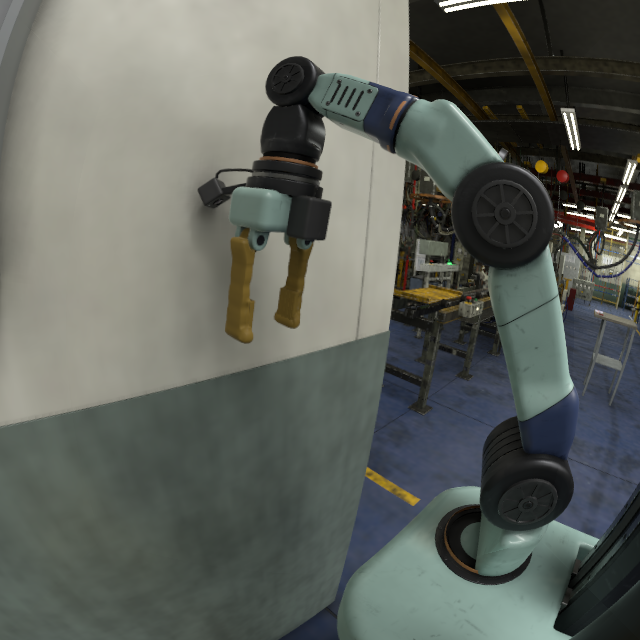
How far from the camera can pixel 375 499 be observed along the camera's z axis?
5.066ft

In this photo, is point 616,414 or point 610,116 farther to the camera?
point 610,116

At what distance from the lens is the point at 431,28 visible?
368.7cm

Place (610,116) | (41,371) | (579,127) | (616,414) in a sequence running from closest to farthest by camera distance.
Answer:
(41,371) → (616,414) → (579,127) → (610,116)

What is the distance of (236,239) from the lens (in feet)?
0.833

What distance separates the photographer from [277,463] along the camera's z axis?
1.651 ft

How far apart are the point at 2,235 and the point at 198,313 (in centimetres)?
23.3

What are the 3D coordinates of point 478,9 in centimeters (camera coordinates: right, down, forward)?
(238.9, -467.9, 282.6)

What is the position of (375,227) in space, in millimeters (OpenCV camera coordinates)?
(94, -156, 525)

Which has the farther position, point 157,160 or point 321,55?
point 321,55

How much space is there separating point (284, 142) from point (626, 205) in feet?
47.758

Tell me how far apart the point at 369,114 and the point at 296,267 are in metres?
0.167

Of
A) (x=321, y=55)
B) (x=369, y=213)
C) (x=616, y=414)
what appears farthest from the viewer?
(x=616, y=414)

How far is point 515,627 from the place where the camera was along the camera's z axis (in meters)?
0.152

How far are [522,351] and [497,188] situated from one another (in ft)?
0.362

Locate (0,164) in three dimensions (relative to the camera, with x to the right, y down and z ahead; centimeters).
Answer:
(-28.4, -13.8, 16.1)

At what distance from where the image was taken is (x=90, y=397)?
27.9 cm

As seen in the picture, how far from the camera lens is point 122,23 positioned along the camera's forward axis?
184mm

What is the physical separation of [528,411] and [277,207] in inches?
9.69

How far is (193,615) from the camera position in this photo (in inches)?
17.71

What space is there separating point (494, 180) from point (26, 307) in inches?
15.60

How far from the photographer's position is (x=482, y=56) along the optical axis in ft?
13.624

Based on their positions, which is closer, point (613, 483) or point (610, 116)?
point (613, 483)
